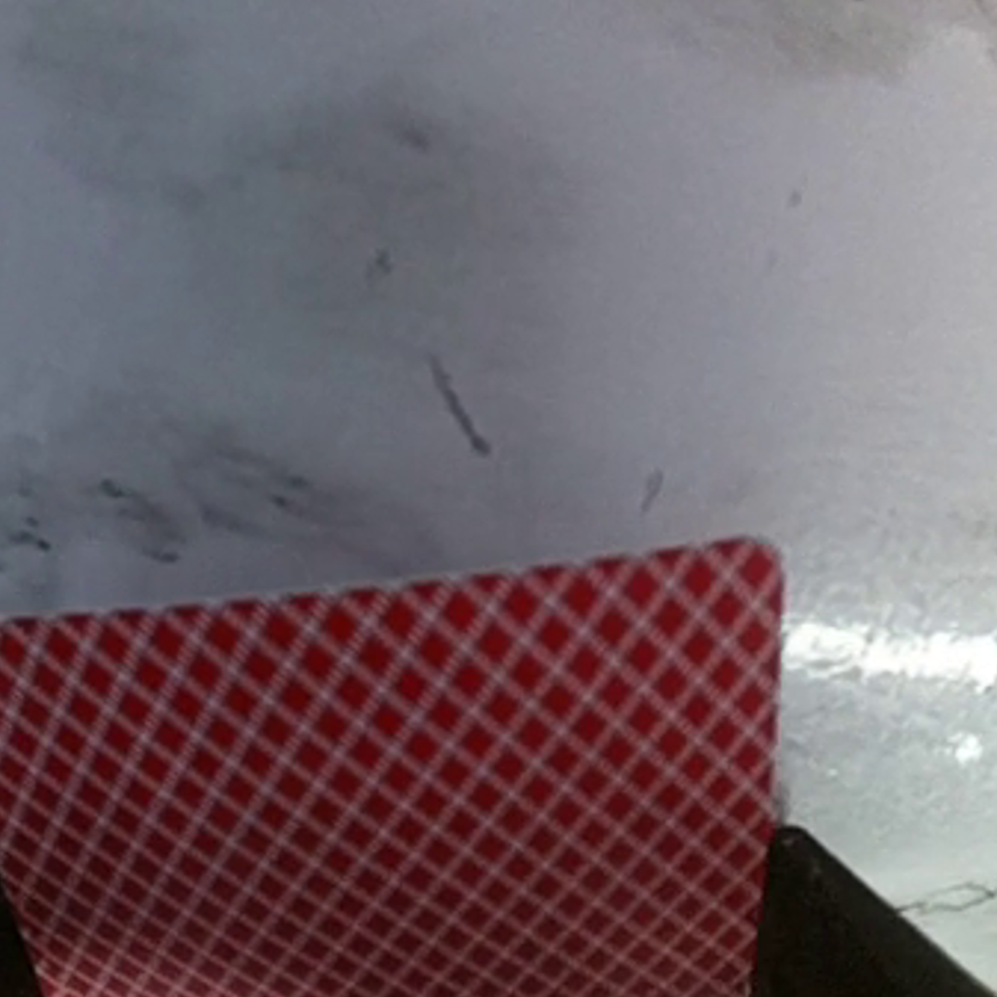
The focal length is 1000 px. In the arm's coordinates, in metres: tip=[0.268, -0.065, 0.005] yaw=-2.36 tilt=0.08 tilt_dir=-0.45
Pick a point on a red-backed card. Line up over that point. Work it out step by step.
Red-backed card: at (427, 820)
Where the gripper would land: (406, 895)
Error right in the image ≈ 0.002 m
Error up in the image ≈ 0.013 m
Image right, in the arm's axes = (cos(yaw), sin(yaw)) = (cos(-2.36), sin(-2.36)) = (-0.710, -0.704)
Image up, in the arm's axes = (-sin(yaw), cos(yaw)) = (0.704, -0.710)
Move = error right × image right + error up × image up = 0.002 × (-0.710, -0.704) + 0.013 × (0.704, -0.710) = (0.008, -0.011) m
New position = tip + move = (0.268, -0.065) + (0.008, -0.011) = (0.276, -0.076) m
Distance to move = √(0.008² + (-0.011)²) = 0.014 m
Lined up to begin with (within 0.02 m)? 0.014 < 0.02, so yes
